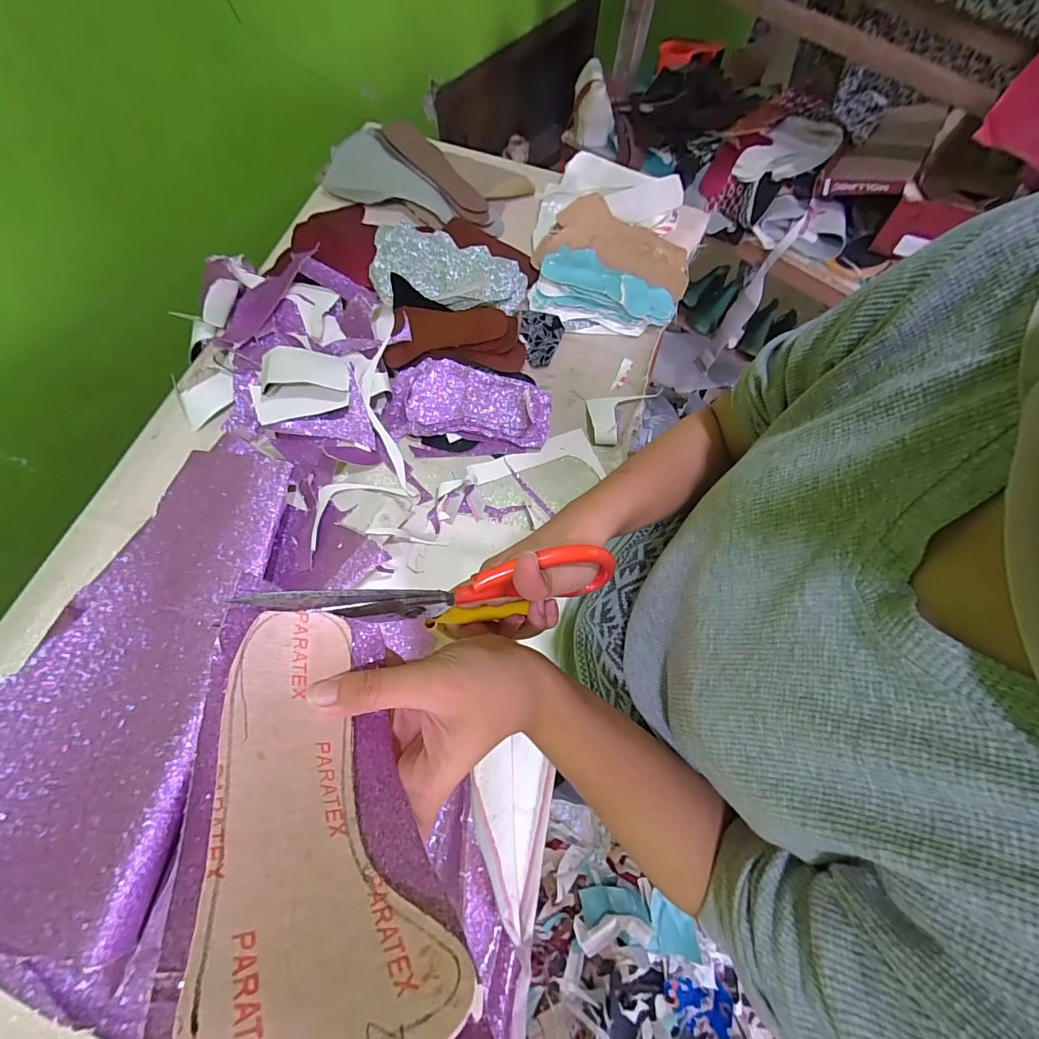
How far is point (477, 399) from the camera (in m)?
0.570
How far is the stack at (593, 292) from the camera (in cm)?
66.3
